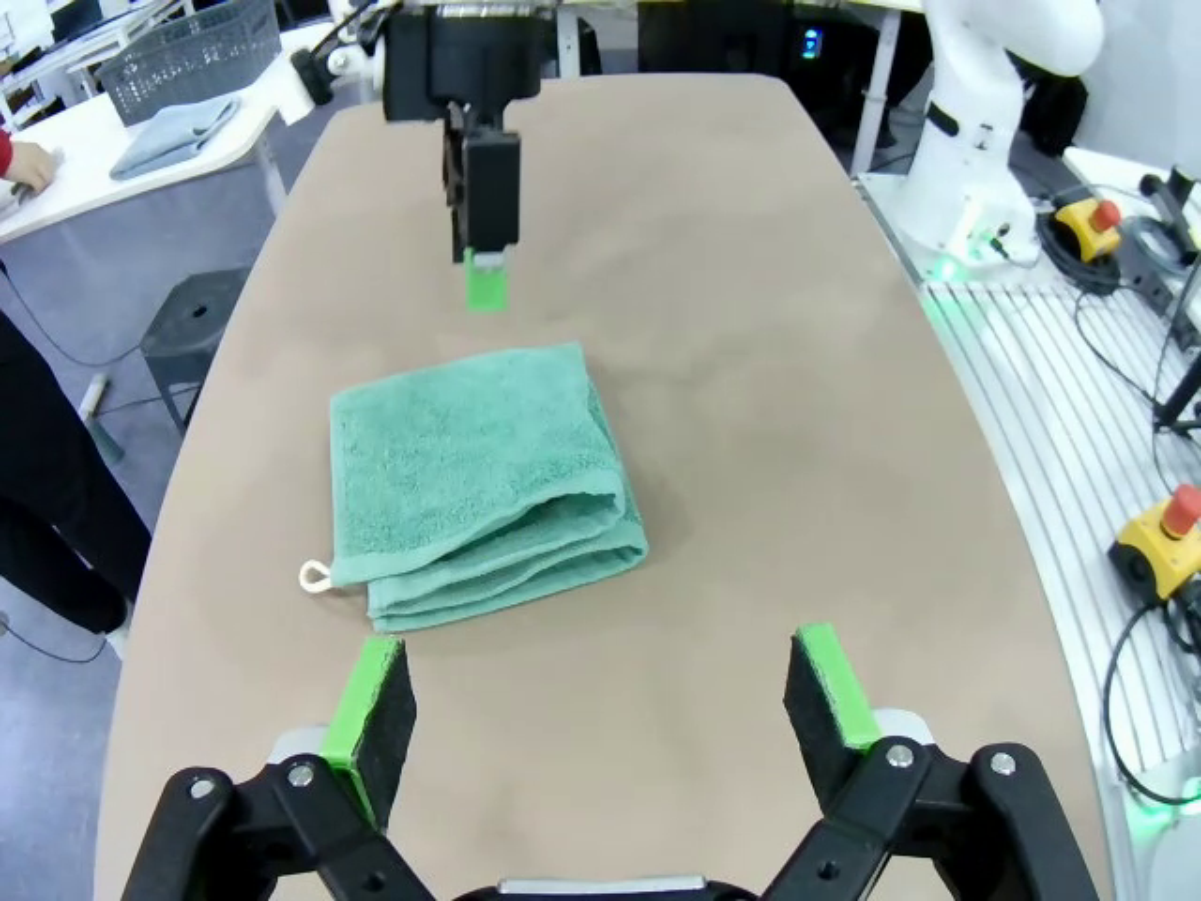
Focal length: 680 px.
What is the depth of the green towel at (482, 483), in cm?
41.6
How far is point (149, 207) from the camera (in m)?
2.395
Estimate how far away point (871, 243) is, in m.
0.570
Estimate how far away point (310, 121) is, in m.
2.767
